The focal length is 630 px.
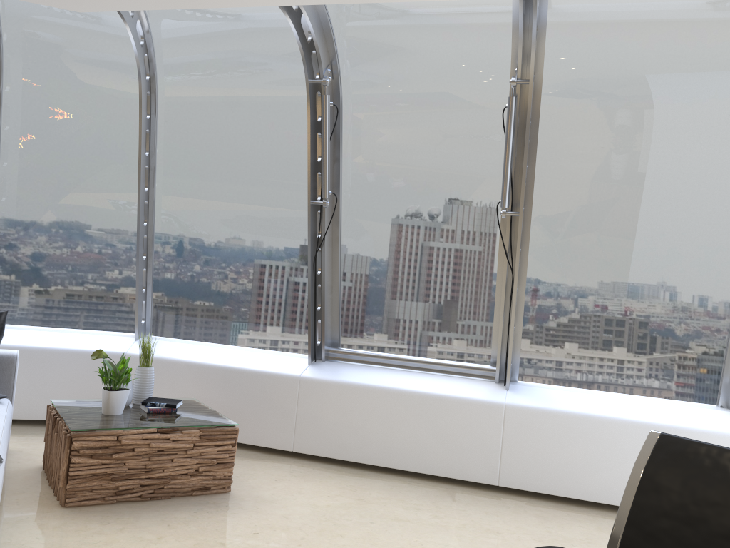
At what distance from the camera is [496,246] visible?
186 inches

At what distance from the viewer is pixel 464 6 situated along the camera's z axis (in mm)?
4073

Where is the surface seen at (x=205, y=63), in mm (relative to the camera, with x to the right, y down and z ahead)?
(-1245, -1646, 4938)

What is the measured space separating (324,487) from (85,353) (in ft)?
7.74

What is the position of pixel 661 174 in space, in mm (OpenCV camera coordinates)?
(2027, -679, 4316)

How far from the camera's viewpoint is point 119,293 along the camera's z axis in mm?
5627

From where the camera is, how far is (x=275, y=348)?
5451 mm

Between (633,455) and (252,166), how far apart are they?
3531 mm

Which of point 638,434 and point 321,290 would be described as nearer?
point 638,434

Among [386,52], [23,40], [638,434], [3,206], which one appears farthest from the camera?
[3,206]

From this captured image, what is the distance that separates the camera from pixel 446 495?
4260 mm

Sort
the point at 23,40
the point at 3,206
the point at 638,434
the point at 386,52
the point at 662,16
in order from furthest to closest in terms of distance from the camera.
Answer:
the point at 3,206, the point at 23,40, the point at 386,52, the point at 638,434, the point at 662,16

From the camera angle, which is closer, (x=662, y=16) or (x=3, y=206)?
(x=662, y=16)

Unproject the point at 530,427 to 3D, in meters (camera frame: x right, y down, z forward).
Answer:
(1.15, 1.06, 4.38)

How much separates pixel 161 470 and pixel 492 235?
9.11ft

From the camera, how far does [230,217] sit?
5.29 m

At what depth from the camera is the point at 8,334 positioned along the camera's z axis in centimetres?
517

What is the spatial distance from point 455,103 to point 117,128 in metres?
2.79

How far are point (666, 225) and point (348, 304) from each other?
2426 millimetres

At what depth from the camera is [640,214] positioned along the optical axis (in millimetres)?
4410

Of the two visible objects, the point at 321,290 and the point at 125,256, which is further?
the point at 125,256

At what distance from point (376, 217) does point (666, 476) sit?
3373mm

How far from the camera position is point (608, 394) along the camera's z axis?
4640mm
